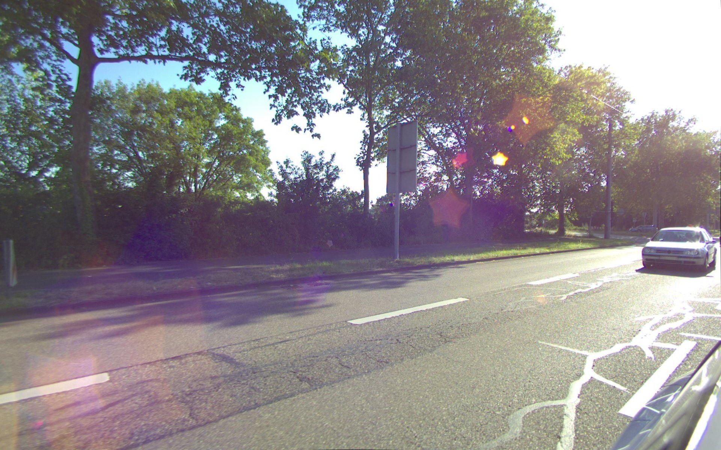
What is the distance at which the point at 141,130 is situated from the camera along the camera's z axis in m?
40.8

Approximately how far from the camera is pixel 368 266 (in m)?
10.9

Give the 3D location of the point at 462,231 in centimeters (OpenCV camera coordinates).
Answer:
(765, 73, 2669)

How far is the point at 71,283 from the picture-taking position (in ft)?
25.9

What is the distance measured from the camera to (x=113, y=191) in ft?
38.0

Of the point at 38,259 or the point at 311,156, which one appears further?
the point at 311,156

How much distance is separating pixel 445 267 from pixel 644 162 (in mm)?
56738

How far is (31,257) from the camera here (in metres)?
9.50

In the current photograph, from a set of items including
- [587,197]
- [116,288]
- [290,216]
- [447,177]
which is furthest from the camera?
[587,197]

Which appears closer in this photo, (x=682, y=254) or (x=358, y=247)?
(x=682, y=254)

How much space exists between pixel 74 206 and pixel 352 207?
11820 mm

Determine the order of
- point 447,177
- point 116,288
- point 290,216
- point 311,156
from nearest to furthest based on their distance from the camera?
point 116,288 < point 290,216 < point 311,156 < point 447,177

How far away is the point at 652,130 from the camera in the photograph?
50636 millimetres

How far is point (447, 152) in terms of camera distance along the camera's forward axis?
2658 cm

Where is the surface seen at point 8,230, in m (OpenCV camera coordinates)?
(-8.97, 0.23, 9.62)

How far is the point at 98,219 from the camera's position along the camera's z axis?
10963 mm

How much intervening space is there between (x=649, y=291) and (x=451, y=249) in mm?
10198

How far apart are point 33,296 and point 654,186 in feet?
205

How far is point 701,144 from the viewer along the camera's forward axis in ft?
159

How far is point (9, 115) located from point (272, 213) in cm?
1060

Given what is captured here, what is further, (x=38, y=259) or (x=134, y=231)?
(x=134, y=231)

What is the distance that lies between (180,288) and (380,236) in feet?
43.0

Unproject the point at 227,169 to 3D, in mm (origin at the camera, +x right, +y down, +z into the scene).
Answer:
(-16543, -6387, 48170)
